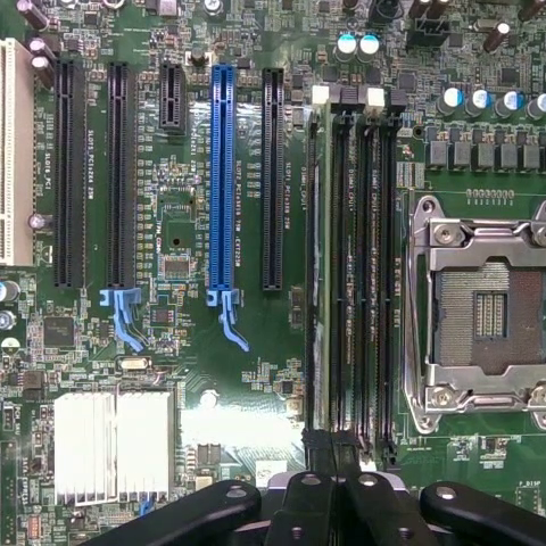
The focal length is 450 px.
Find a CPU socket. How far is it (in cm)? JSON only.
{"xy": [489, 307], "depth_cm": 19.6}
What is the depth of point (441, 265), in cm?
18.9
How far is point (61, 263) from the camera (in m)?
0.180
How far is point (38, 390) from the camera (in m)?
0.183
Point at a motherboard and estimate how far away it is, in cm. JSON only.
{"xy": [249, 226], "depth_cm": 19.0}
